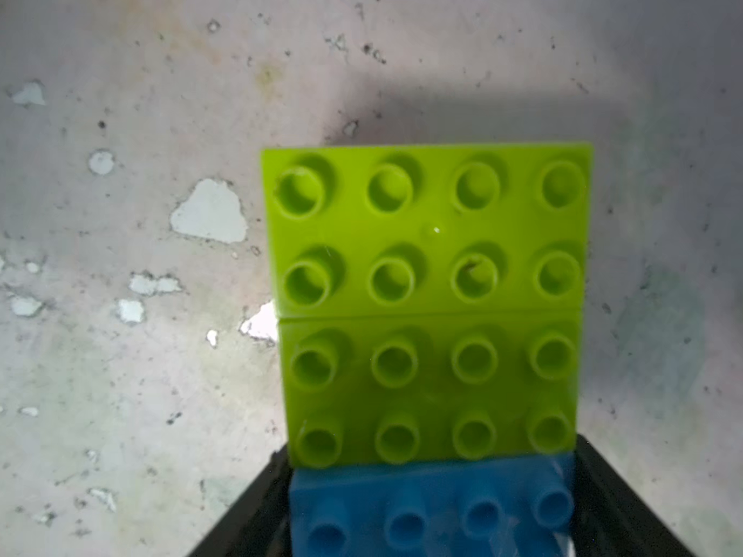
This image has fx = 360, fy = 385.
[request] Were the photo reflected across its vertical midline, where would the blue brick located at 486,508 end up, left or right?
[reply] Left.
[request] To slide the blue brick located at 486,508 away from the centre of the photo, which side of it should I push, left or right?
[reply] Left.
